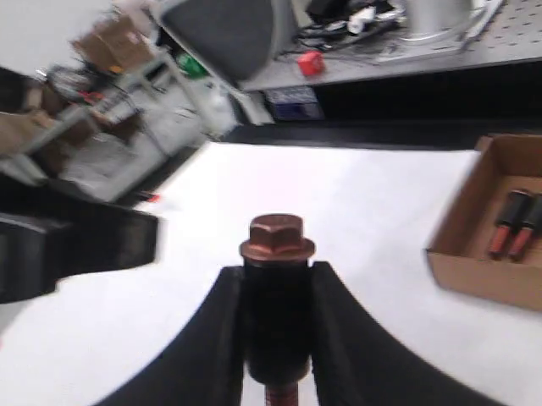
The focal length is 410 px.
### Out of the box at (x=474, y=271) and the copper bolt at (x=277, y=239), which one is the farther away?
Options: the copper bolt | the box
the box

### How far off is the surface at (x=356, y=330) from whoever took this picture?
Options: 24 millimetres | 87 millimetres | 46 millimetres
87 millimetres

### For this image, determine the depth of the surface at (x=351, y=80).
Options: 180 millimetres | 341 millimetres | 647 millimetres
647 millimetres

### What depth would a depth sensor at the camera report for the surface at (x=170, y=209)?
Options: 1521 millimetres | 322 millimetres | 700 millimetres | 3306 millimetres
700 millimetres

